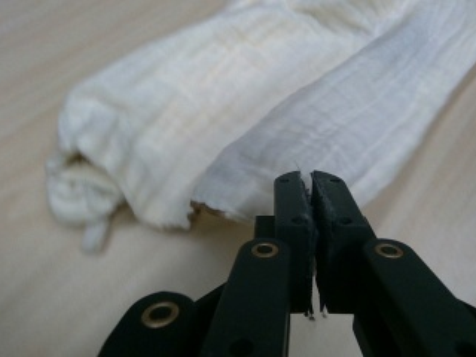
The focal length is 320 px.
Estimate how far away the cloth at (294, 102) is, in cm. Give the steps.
True size ≈ 23.9 cm
Edges: (58, 144), (463, 73)
Size in the image = √((463 − 58)² + (144 − 73)²) = 411 px
Distance from the camera = focal length × true size / size in the image = 320 × 23.9 / 411 = 18.6 cm
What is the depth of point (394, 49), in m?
0.205
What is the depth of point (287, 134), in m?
0.173
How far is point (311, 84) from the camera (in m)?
0.191
